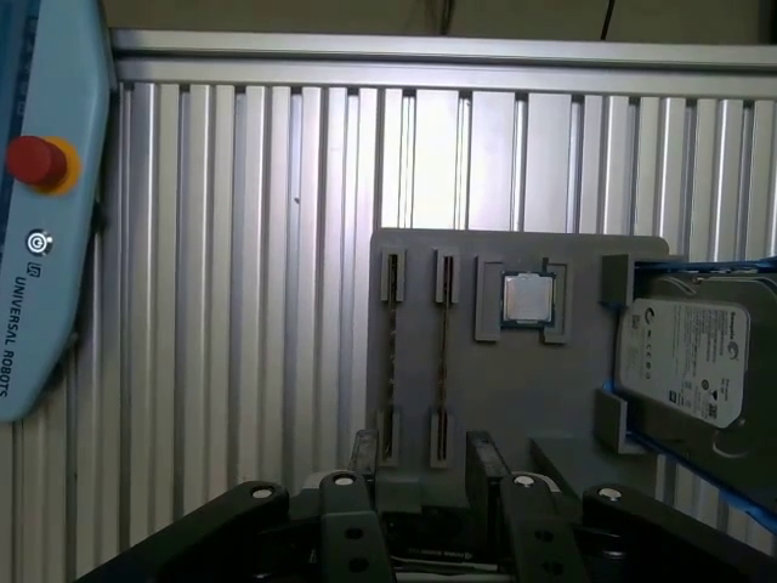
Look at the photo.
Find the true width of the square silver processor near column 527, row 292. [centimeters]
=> That'd be about 3.3 cm.
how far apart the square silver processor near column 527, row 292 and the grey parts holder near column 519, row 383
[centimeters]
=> roughly 6.5 cm
